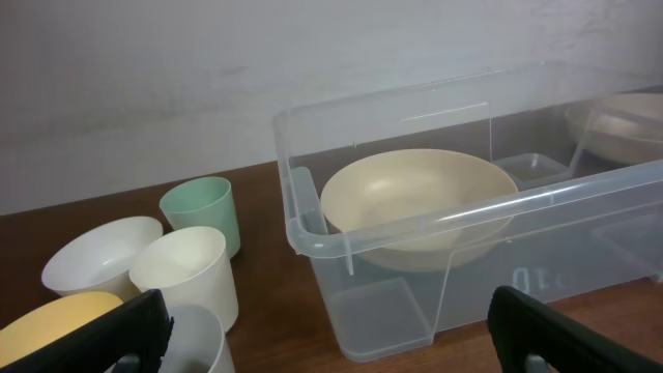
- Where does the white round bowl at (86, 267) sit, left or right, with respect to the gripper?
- Left.
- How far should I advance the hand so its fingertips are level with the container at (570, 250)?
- Approximately 134 mm.
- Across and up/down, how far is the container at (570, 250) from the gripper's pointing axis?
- Right by 179 mm; down by 80 mm.
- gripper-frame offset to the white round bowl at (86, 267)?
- Left by 292 mm; down by 187 mm; forward by 241 mm.
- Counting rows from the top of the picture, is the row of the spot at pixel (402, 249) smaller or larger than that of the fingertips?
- Smaller.
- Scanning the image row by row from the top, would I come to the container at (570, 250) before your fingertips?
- Yes.
